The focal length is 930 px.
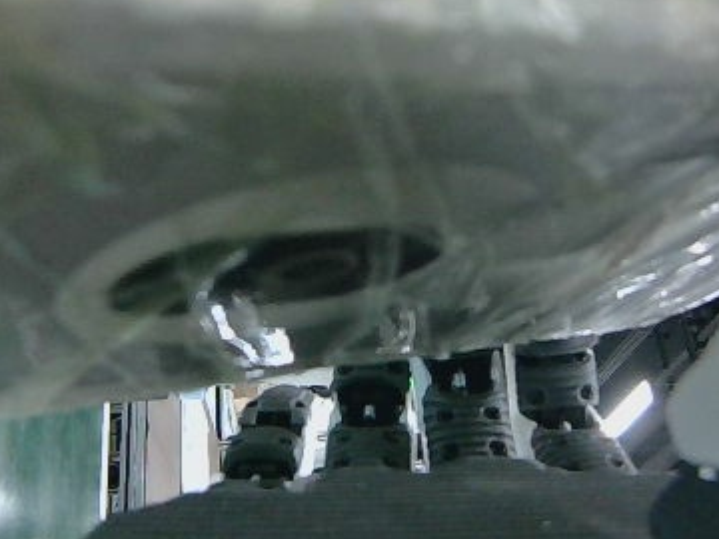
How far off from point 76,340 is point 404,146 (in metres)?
0.048

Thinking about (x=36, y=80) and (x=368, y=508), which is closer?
(x=36, y=80)

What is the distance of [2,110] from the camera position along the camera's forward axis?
0.067 m

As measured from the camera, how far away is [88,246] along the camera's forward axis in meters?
0.088

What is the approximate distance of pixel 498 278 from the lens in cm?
11.7

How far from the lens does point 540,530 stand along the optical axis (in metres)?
0.089

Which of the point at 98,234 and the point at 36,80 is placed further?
the point at 98,234

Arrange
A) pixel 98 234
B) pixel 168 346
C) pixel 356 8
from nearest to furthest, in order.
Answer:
pixel 356 8 → pixel 98 234 → pixel 168 346

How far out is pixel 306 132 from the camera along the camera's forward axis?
76 mm

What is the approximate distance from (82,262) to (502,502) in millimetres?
47

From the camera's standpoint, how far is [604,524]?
91mm

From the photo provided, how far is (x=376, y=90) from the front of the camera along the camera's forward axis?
0.237ft

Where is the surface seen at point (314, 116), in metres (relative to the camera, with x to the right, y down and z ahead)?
(-0.004, -0.012, 0.074)

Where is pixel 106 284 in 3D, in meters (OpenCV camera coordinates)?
(-0.026, 0.001, 0.096)

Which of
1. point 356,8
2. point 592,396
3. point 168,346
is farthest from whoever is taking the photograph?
point 592,396

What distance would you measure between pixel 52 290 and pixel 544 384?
128mm

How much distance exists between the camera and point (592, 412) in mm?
194

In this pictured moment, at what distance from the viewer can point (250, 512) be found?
91 millimetres

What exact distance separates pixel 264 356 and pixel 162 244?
0.112 feet

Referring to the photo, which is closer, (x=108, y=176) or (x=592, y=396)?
(x=108, y=176)

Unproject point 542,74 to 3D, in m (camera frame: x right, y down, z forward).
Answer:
(0.015, -0.016, 0.073)
